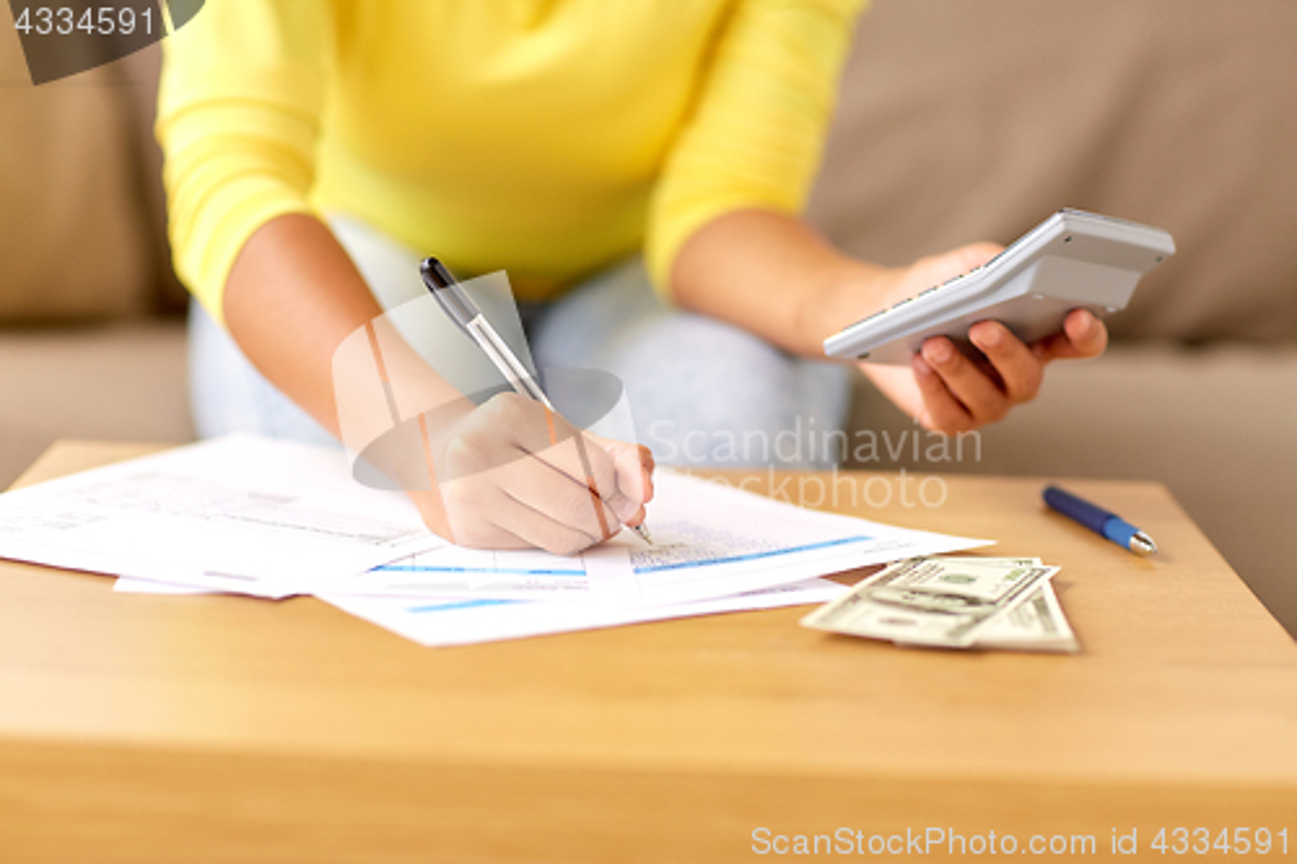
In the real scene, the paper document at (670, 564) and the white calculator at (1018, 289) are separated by 186 mm, point to point.
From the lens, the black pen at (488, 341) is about 585 mm away.
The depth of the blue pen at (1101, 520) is 674 mm.
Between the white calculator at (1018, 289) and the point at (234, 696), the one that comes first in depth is the point at (234, 696).
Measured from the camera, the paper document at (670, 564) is 591 mm away.
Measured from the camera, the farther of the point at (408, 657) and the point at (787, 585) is the point at (787, 585).
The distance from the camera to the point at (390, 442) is 649 mm.
